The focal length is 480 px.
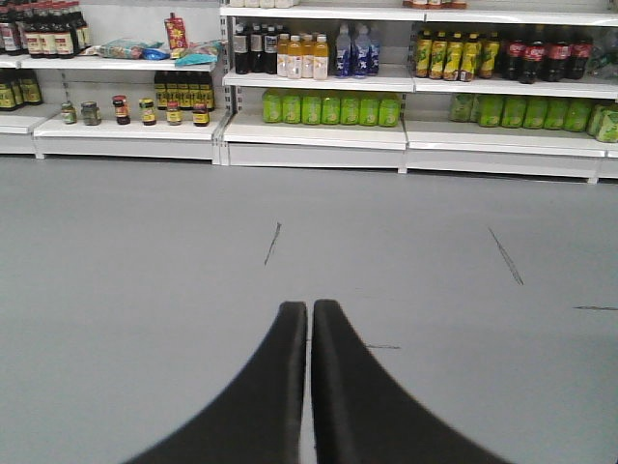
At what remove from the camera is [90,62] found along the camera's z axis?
2252 mm

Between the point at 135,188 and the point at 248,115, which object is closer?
the point at 135,188

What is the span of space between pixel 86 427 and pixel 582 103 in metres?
2.43

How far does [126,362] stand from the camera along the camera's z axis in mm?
1301

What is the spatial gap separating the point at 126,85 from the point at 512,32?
2.00 m

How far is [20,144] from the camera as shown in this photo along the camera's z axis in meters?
2.43

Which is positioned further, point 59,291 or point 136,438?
point 59,291

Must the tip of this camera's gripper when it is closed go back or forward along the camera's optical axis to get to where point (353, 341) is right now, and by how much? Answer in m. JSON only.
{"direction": "back", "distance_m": 0.027}

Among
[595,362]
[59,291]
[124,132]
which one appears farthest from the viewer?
[124,132]

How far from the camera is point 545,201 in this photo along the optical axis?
2135mm

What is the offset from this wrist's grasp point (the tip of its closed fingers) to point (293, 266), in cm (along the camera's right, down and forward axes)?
(-5.2, 14.0, 157.1)

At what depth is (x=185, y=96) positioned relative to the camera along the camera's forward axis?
8.278ft

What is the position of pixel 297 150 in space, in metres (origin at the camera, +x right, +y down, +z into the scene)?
(-0.048, -0.335, 2.343)

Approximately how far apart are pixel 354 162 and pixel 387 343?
117.0cm

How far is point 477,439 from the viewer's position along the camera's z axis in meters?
1.11

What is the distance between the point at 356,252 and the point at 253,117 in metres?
1.14

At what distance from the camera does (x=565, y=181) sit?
2311 mm

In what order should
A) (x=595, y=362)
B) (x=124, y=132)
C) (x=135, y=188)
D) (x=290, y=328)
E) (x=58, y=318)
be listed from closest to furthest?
1. (x=290, y=328)
2. (x=595, y=362)
3. (x=58, y=318)
4. (x=135, y=188)
5. (x=124, y=132)

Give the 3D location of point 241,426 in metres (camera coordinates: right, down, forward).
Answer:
(-0.009, 0.029, 0.066)

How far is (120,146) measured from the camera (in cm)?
240.1

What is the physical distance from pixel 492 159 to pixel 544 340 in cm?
111.5

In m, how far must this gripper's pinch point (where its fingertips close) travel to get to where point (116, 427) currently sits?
1.20

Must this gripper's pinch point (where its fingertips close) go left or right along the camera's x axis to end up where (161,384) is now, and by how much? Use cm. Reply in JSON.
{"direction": "left", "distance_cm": 37.5}

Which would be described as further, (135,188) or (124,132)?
(124,132)

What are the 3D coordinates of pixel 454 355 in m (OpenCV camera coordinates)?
(0.409, 0.381, 1.338)

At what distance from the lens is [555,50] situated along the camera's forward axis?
2.17m

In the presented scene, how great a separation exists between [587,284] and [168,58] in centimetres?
200.9
